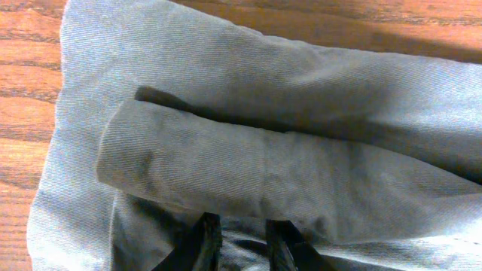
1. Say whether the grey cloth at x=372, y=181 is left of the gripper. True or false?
false
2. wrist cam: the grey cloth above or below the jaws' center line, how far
up: 1.7 cm
